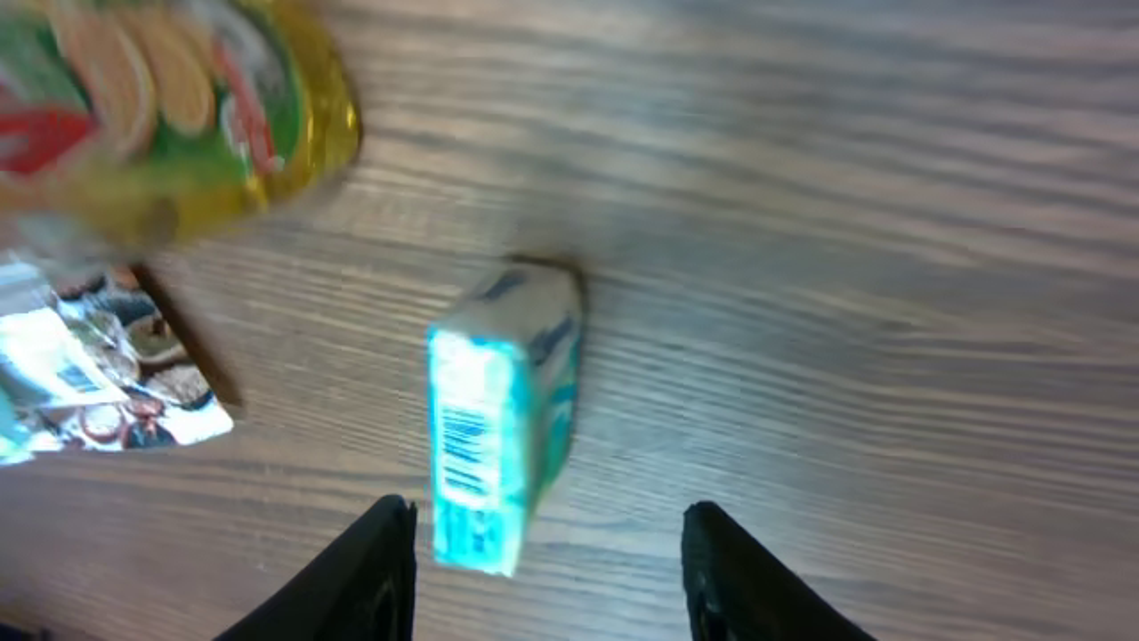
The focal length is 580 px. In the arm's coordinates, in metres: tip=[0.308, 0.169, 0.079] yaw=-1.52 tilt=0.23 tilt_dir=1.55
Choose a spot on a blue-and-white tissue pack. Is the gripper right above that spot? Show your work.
Blue-and-white tissue pack: at (504, 340)
Going straight down, the gripper lands at: (631, 319)
Offset right in the image ≈ -0.022 m
Offset up in the image ≈ 0.013 m, ignoring height (the point only appears below the landing spot because of the viewpoint)
Image right, in the arm's axes = (cos(yaw), sin(yaw)) = (cos(-1.52), sin(-1.52)) = (0.051, -0.999)
Image up, in the arm's axes = (-sin(yaw), cos(yaw)) = (0.999, 0.051)
Move = offset right × image right + offset up × image up = -0.022 × (0.051, -0.999) + 0.013 × (0.999, 0.051) = (0.012, 0.023) m
Target = tip + move = (0.308, 0.169) + (0.012, 0.023) = (0.320, 0.192) m
Length of the move = √(0.012² + 0.023²) = 0.026 m
Lined up (within 0.02 m)? 0.026 ≥ 0.02, so no
